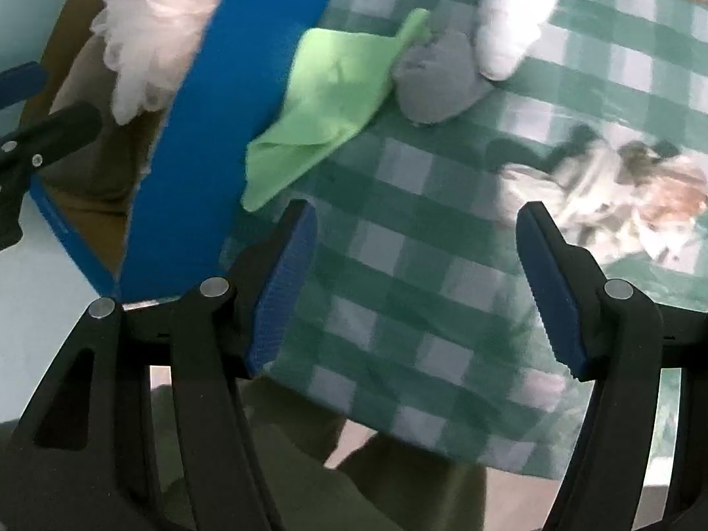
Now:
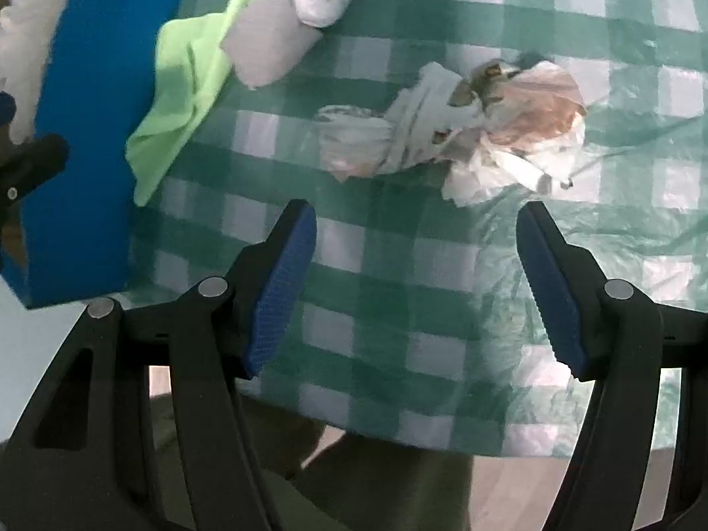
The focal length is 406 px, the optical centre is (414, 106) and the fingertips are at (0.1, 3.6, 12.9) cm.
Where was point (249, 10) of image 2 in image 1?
[436, 50]
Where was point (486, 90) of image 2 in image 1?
[637, 171]
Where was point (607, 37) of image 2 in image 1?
out of view
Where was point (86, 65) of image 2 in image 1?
[231, 61]
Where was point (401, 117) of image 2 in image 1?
[573, 185]
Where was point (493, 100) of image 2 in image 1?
[645, 182]
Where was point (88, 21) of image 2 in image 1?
[241, 12]
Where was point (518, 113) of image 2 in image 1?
[662, 196]
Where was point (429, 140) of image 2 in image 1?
[594, 209]
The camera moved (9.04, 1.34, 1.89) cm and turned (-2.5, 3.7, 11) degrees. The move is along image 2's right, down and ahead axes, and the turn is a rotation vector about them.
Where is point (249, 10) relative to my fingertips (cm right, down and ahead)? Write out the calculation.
Same point in image 1: (436, 50)
Lens distortion: too large to triangulate
Depth by eye ~ 23.0 cm
Right of the camera ~ -10.2 cm
Down from the camera ~ -5.9 cm
Offset = (right, down, depth) - fingertips = (-10.2, -5.9, 23.0) - (0.1, 3.6, 12.9) = (-10.3, -9.5, 10.1) cm
If I closed now, would that point be between the fingertips? no
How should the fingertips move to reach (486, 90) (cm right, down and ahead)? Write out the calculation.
Same point in image 1: (637, 171)
Lens distortion: too large to triangulate
Depth by eye ~ 21.2 cm
Right of the camera = (x - centre x) * depth / focal length = (486 - 414) * 21.2 / 406 = 3.8 cm
Down from the camera = (y - centre y) * depth / focal length = (90 - 106) * 21.2 / 406 = -0.8 cm
Offset = (right, down, depth) - fingertips = (3.8, -0.8, 21.2) - (0.1, 3.6, 12.9) = (3.7, -4.4, 8.3) cm
If I closed now, would that point be between the fingertips? no
